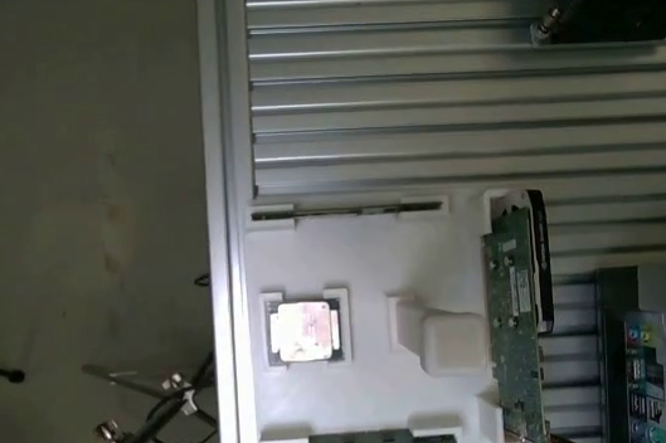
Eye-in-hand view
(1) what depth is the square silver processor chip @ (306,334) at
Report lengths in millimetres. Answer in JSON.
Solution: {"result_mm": 358}
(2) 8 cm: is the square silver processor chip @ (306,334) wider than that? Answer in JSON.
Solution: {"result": false}
